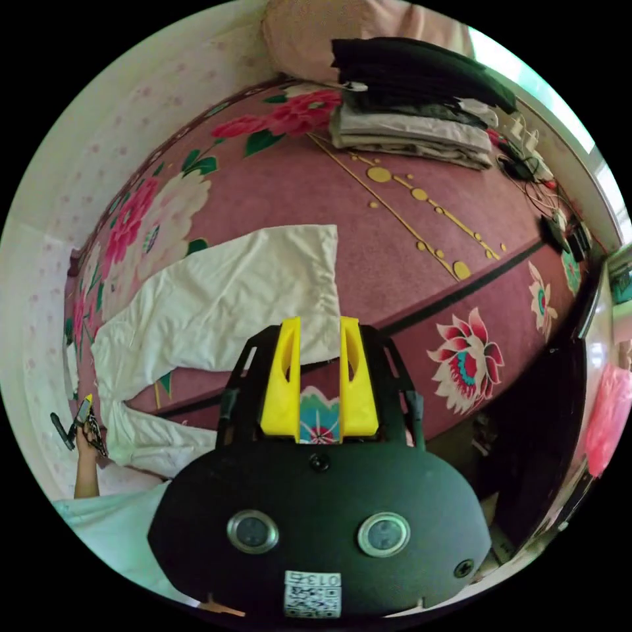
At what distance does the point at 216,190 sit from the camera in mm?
428

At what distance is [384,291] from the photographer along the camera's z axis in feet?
1.00

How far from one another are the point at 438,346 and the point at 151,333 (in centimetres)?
66.6

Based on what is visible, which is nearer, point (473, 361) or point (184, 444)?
point (473, 361)

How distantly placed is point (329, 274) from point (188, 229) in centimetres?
45.4

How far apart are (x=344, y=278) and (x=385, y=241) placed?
0.11 metres

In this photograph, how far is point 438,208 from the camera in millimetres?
300

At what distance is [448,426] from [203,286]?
0.58 metres

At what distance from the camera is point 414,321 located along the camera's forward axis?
0.954ft

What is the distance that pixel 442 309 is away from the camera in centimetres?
28.3

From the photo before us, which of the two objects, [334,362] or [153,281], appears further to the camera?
[153,281]

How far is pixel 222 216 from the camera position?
1.310ft

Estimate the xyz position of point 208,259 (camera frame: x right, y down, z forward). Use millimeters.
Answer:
(-251, -145, 367)

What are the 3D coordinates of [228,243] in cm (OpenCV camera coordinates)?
(-20.0, -17.6, 36.2)

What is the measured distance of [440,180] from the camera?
0.30 metres

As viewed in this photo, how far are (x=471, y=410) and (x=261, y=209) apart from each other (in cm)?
62.7

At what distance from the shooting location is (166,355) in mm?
358

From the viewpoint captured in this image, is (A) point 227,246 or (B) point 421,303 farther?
(A) point 227,246

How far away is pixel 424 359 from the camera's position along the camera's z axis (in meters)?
0.28

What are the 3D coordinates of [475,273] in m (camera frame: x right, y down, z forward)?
(0.306, -0.096, 0.275)
